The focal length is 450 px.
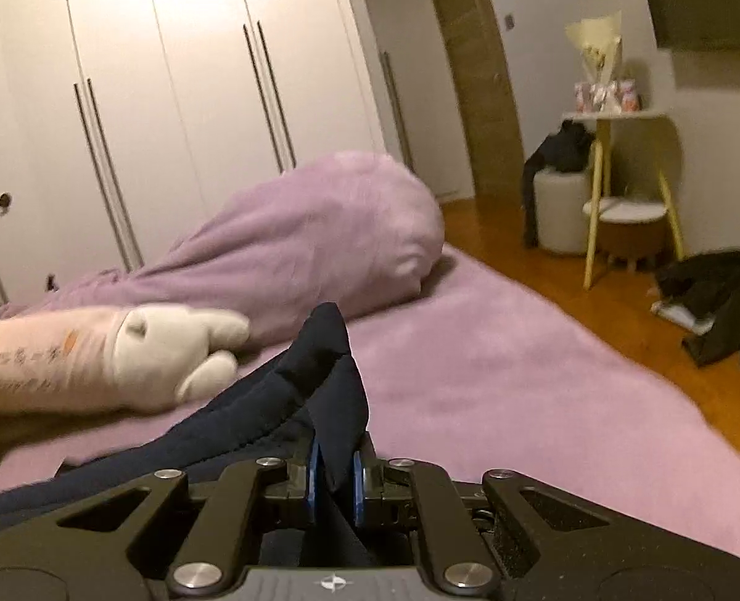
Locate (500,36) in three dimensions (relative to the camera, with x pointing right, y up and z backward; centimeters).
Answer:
(88.2, 173.9, -257.9)

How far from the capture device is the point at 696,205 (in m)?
1.513

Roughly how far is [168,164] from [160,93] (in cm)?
32.8

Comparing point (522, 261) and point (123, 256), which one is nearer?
point (123, 256)

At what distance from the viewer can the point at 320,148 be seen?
1.936 m

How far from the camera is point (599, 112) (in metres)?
1.518

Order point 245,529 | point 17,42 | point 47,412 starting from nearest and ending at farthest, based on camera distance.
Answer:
point 245,529 < point 47,412 < point 17,42

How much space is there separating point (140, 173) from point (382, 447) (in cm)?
185.0

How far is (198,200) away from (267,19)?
2.854 feet

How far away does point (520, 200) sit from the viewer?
3.087 m

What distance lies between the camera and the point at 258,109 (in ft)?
5.986

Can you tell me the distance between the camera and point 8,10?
1325 mm

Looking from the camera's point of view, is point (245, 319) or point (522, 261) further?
point (522, 261)

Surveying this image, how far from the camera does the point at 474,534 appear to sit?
0.065 metres

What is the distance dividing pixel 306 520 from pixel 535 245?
2435 mm

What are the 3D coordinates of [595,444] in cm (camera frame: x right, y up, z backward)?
(19.6, -12.0, -34.8)

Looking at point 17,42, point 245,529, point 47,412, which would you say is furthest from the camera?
point 17,42

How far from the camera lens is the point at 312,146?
1.927 m

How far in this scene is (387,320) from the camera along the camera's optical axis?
674 millimetres

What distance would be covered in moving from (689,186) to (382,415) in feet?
5.885

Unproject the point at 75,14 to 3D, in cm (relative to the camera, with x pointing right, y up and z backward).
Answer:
(-128.3, 133.6, -145.9)

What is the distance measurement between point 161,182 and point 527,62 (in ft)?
7.120

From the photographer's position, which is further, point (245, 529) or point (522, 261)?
point (522, 261)
